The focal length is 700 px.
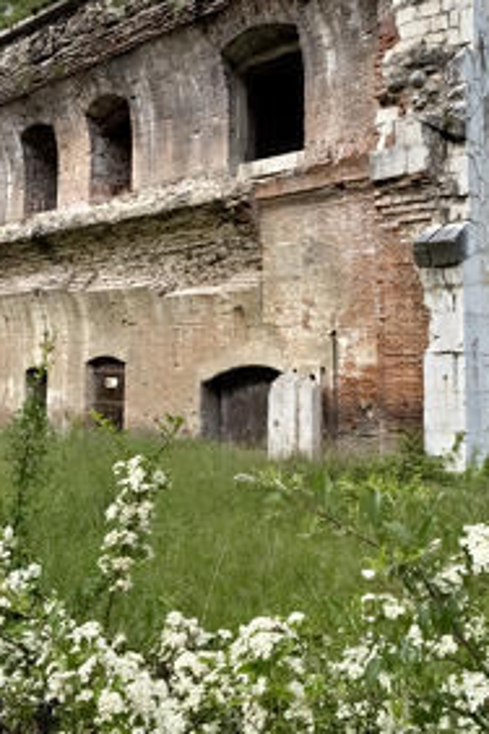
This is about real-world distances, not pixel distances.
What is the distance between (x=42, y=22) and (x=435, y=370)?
28.8 feet

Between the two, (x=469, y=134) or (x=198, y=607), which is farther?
(x=469, y=134)

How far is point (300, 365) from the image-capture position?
25.8ft

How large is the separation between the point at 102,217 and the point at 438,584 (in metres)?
8.76

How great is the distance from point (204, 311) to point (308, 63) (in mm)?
3261

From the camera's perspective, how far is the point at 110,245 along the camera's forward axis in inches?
398

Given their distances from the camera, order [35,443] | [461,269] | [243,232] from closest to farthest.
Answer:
[35,443] → [461,269] → [243,232]

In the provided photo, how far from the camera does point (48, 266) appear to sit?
440 inches

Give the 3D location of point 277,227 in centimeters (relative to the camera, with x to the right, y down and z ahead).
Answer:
(39, -167, 814)

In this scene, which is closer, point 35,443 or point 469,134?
point 35,443

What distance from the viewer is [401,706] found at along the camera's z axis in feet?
6.34

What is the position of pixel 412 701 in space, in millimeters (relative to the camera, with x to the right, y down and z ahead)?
(456, 888, 1944)

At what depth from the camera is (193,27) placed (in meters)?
9.13

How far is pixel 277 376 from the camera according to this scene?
844 centimetres

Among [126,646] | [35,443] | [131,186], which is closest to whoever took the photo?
[126,646]

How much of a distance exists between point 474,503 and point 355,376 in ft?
7.17

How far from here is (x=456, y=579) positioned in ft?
6.09

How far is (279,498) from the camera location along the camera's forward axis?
75.8 inches

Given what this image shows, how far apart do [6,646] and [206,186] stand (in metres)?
7.20

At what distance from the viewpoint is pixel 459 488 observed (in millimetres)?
6089

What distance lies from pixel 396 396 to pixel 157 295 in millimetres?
3911

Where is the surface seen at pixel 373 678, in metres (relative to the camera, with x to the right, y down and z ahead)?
(0.28, 0.66, 1.55)

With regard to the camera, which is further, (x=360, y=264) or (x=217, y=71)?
(x=217, y=71)
